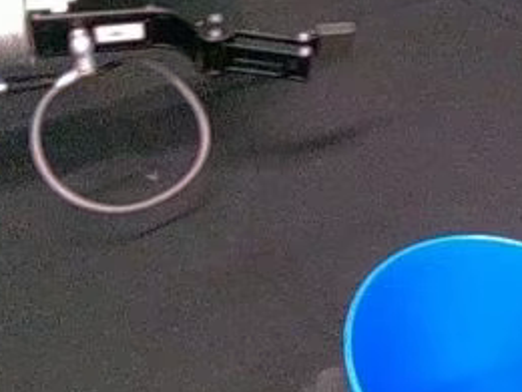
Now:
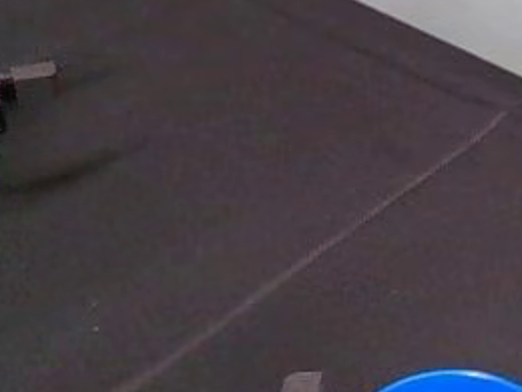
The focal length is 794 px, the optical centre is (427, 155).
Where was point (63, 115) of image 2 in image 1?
[316, 92]
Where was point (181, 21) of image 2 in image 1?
[408, 19]
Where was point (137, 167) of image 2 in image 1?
[392, 138]
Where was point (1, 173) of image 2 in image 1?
[270, 136]
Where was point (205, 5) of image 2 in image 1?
[428, 6]
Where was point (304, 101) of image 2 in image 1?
out of view
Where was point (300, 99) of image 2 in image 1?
out of view
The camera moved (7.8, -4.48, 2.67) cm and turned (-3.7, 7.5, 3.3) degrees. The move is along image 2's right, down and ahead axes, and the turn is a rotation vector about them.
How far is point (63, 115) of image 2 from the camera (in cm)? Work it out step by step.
Same point in image 1: (316, 92)
Lens distortion: small
Corrected for the turn = (316, 92) rotated by (3.7, -7.5, -3.3) degrees = (201, 47)
Parallax in x = 201 − 63 = 138 px
Pixels from centre = 201 − 427 = -226 px
Depth = (focal length × move right − pixels from centre × move ahead) / parallax = (794 × 7.8 − (-226) × 2.67) / 138 = (6193.2 − (-603.42)) / 138 = 6796.62 / 138 = 49.3 cm
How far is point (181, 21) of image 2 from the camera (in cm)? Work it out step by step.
Same point in image 1: (408, 19)
Lens distortion: small
Corrected for the turn = (408, 19) rotated by (3.7, -7.5, -3.3) degrees = (293, -32)
Parallax in x = 293 − 181 = 112 px
Pixels from centre = 293 − 427 = -134 px
Depth = (focal length × move right − pixels from centre × move ahead) / parallax = (794 × 7.8 − (-134) × 2.67) / 112 = (6193.2 − (-357.78)) / 112 = 6550.98 / 112 = 58.5 cm
